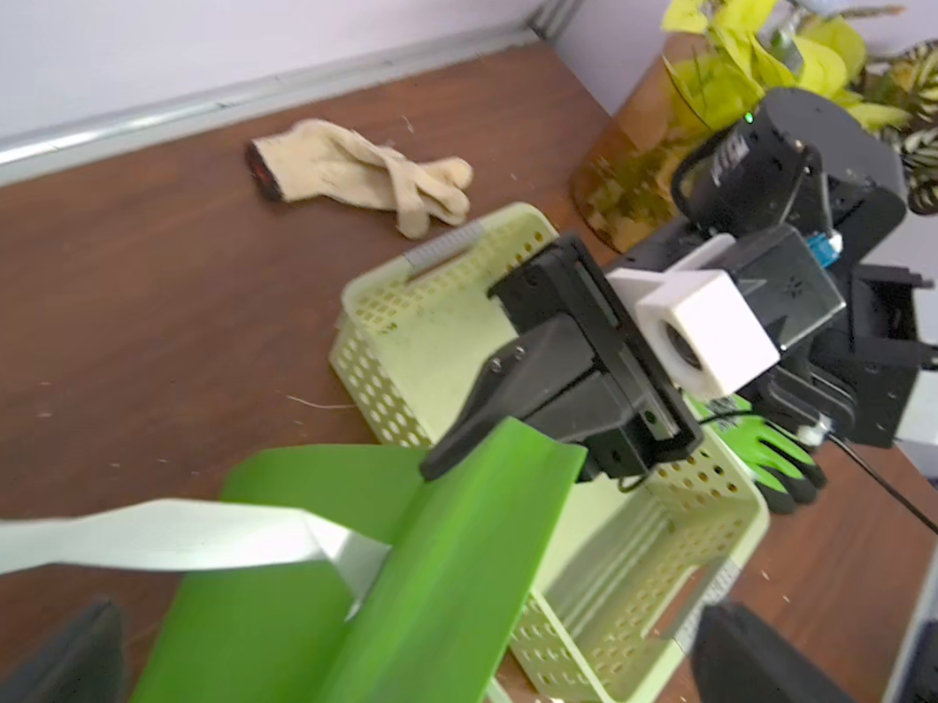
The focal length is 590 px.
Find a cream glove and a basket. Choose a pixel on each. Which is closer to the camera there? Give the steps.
Cream glove: pixel (311, 162), depth ≈ 53.3 cm
Basket: pixel (647, 553), depth ≈ 47.1 cm
Depths: 47.1 < 53.3
Closer: basket
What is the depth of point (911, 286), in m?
0.28
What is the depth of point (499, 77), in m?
0.73
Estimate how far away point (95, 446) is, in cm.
37.5
